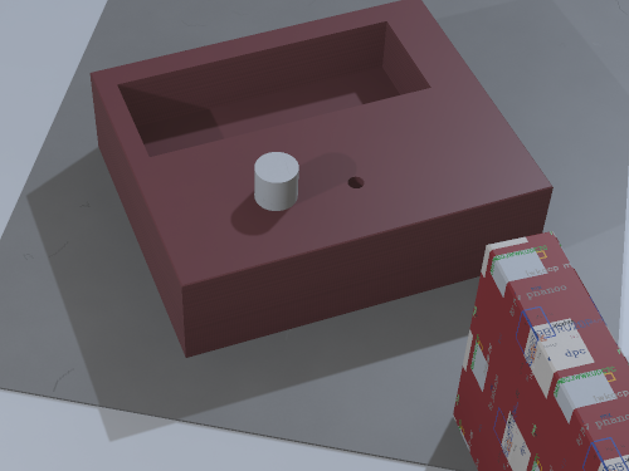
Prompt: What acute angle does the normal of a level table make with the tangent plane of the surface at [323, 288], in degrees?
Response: 0

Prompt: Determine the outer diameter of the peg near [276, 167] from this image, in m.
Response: 0.017

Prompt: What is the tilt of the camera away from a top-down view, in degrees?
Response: 43

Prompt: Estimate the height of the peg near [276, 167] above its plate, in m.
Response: 0.016

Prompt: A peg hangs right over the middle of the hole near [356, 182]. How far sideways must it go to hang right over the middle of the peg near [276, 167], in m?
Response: 0.033

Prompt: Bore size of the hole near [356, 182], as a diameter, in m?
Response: 0.007

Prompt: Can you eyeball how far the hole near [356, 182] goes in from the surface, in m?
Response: 0.004

